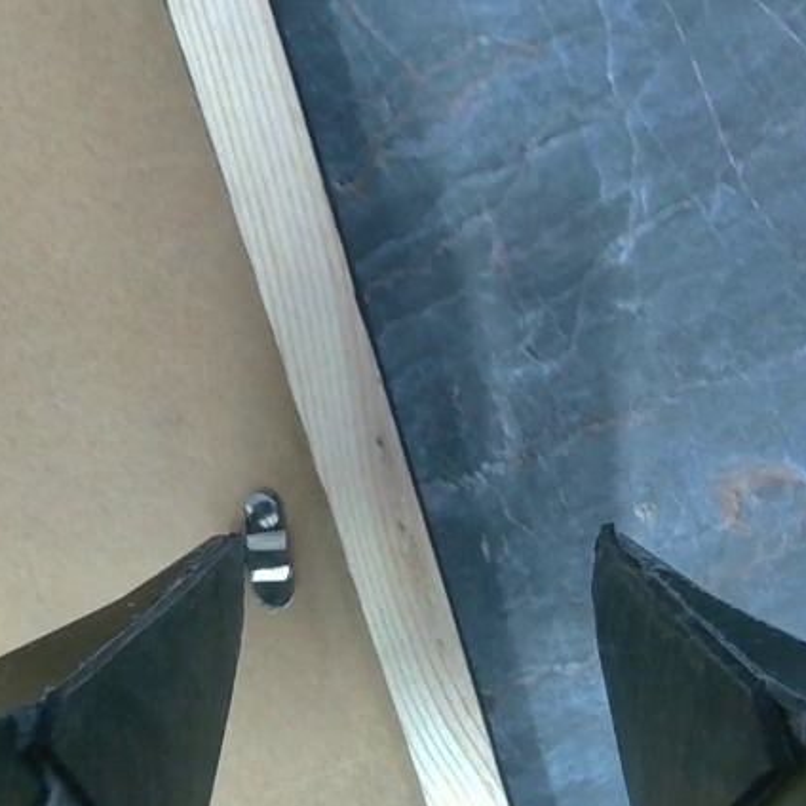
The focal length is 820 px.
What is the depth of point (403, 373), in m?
0.158
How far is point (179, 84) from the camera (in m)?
0.138
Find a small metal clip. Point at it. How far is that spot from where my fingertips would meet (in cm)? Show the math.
Where the fingertips would meet: at (418, 552), depth ≈ 15.0 cm
Small metal clip: at (272, 578), depth ≈ 15.8 cm
Ahead = object depth − fingertip depth = 15.8 − 15.0 = 0.8 cm
Right of the fingertips ≈ -2.8 cm
Down from the fingertips ≈ 0.6 cm
Distance = √(ahead² + right² + down²) = √(0.8² + (-2.8)² + 0.6²) = 3.0 cm
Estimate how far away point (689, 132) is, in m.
0.150
